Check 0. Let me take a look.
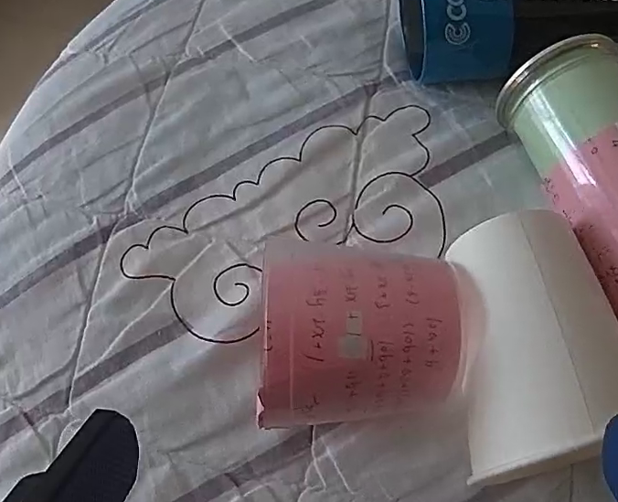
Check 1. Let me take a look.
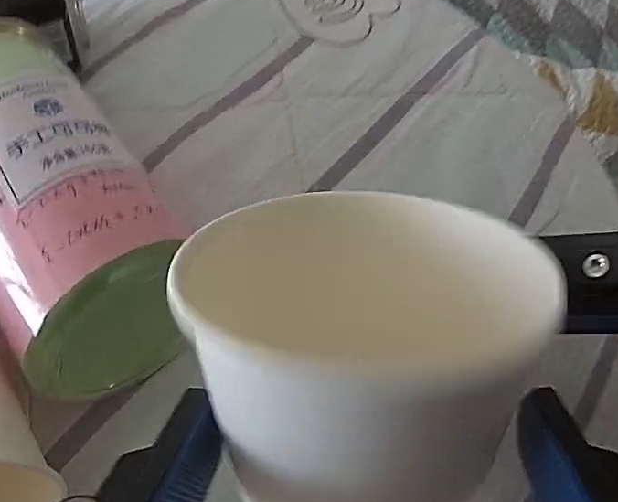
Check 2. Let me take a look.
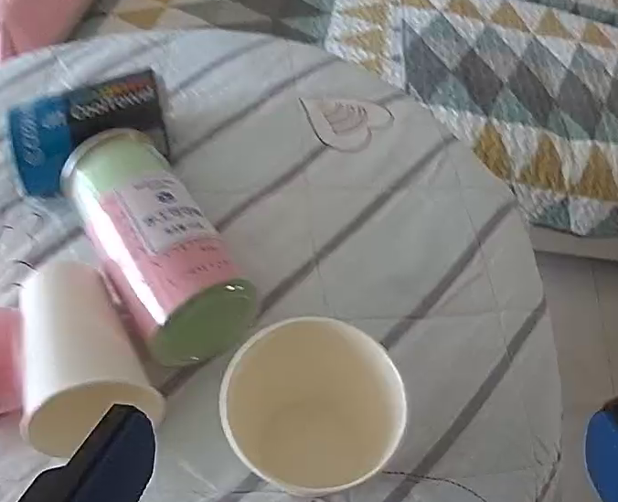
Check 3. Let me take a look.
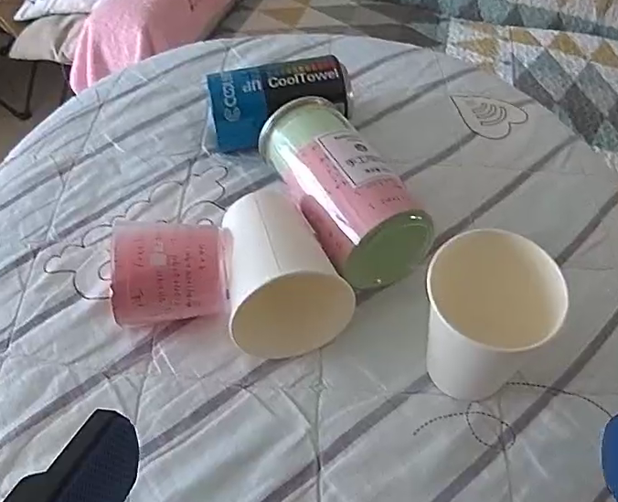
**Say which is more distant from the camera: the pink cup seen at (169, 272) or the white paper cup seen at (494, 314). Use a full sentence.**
Between the pink cup seen at (169, 272) and the white paper cup seen at (494, 314), the greater distance from the camera belongs to the pink cup.

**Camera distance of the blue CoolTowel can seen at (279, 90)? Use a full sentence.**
The blue CoolTowel can seen at (279, 90) is at a depth of 427 millimeters.

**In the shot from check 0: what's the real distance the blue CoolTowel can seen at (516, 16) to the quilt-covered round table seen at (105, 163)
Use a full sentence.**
The straight-line distance between the blue CoolTowel can seen at (516, 16) and the quilt-covered round table seen at (105, 163) is 212 millimeters.

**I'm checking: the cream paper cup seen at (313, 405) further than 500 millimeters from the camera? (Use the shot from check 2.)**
nope

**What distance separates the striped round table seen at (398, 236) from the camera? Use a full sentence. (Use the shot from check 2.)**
Looking through the camera, the striped round table seen at (398, 236) is about 369 millimeters away.

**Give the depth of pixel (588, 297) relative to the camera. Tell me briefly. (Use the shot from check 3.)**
From the lens, pixel (588, 297) is about 363 millimeters away.

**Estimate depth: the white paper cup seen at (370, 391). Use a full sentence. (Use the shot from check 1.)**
Seen from the camera, the white paper cup seen at (370, 391) lies at a depth of 83 millimeters.

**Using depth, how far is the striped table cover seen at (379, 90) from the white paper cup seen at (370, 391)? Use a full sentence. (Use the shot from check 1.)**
The segment joining the striped table cover seen at (379, 90) and the white paper cup seen at (370, 391) has a length of 197 millimeters.

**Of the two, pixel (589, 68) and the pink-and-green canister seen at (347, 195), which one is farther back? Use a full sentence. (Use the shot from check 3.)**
Comparing how far pixel (589, 68) and the pink-and-green canister seen at (347, 195) are from the camera, the farther is pixel (589, 68).

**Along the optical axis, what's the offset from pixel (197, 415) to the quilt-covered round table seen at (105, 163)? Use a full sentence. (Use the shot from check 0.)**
Subtracting the depth of pixel (197, 415) from that of the quilt-covered round table seen at (105, 163) gives 50 millimeters.

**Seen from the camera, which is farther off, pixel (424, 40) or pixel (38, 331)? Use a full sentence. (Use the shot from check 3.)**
Of pixel (424, 40) and pixel (38, 331), the one with the larger depth is pixel (424, 40).

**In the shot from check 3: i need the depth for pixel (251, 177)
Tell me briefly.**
Pixel (251, 177) has a depth from the camera of 443 millimeters.

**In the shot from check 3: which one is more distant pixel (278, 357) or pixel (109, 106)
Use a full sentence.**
Of the two, pixel (278, 357) and pixel (109, 106), the farther is pixel (109, 106).

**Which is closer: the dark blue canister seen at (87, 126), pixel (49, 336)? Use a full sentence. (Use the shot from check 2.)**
When the dark blue canister seen at (87, 126) and pixel (49, 336) are compared by distance to the camera, the closer is pixel (49, 336).

